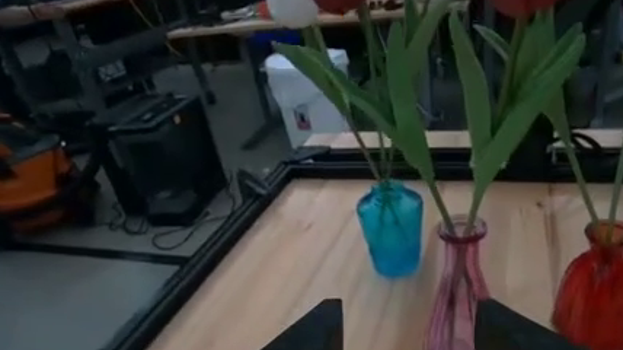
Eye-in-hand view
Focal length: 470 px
left or right for the red vase seen at [594, 318]
A) left B) right
B) right
What distance along the pointing axis separates the jaws from the blue vase seen at [390, 206]?
A) 0.370 m B) 0.093 m C) 0.186 m D) 0.047 m
A) 0.370 m
How much farther forward along the gripper's axis is the red vase seen at [594, 318] than the fingertips?
A) 0.232 m B) 0.160 m
A) 0.232 m
